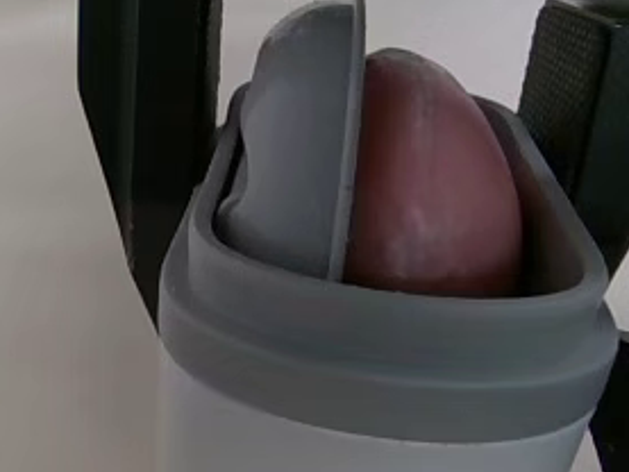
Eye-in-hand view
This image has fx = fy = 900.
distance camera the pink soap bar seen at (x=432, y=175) Approx. 8.3 cm.
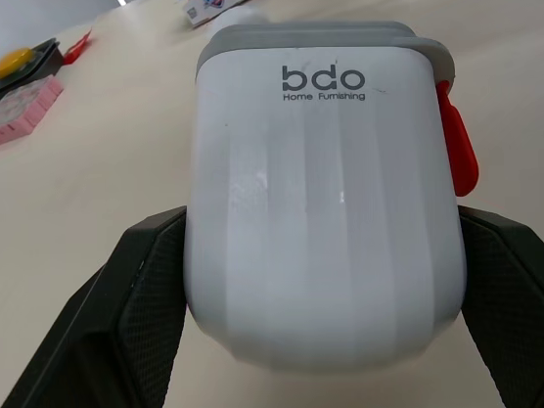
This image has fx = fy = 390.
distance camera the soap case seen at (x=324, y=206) Approx. 7.5 cm.
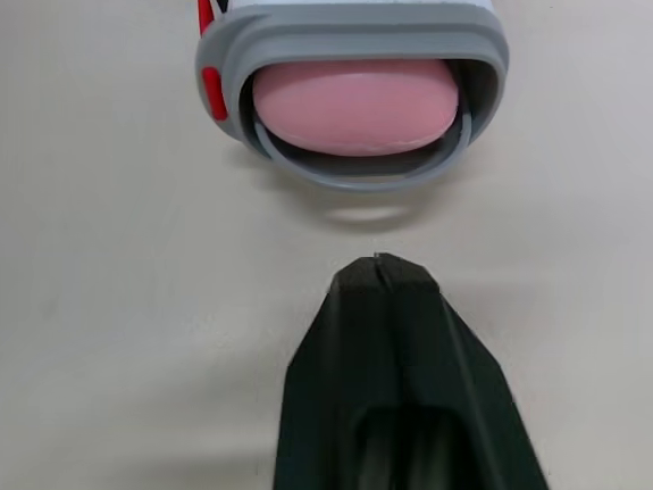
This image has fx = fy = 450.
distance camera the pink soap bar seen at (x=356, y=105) Approx. 8.7 cm.
